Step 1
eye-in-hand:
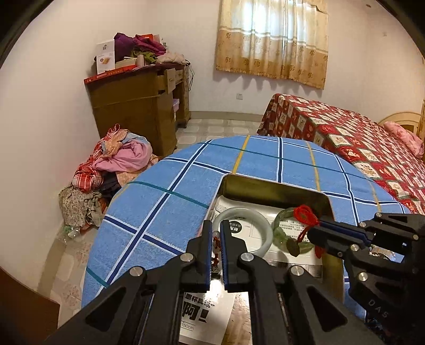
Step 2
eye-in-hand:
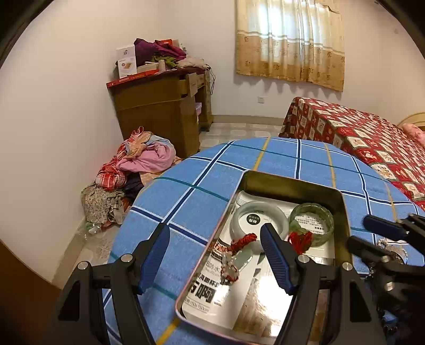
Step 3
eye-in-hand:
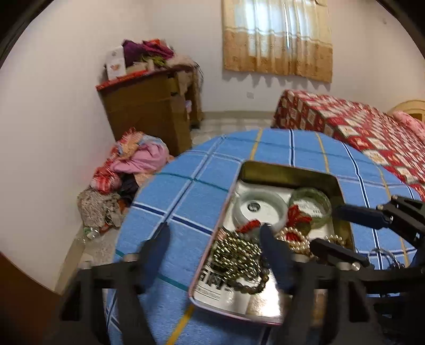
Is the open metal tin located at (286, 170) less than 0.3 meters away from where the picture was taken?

Yes

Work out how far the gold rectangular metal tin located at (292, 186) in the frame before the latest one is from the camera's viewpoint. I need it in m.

0.211

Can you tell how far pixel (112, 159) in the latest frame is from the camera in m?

0.987

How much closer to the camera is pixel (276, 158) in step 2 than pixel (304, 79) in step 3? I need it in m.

1.329

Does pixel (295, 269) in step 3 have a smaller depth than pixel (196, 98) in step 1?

Yes

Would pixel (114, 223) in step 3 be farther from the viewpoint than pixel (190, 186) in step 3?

Yes

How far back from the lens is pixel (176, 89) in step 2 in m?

0.928

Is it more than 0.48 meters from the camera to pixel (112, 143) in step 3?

Yes

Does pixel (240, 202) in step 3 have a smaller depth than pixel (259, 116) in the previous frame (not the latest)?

Yes

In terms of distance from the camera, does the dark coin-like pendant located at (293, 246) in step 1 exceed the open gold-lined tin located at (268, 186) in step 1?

No

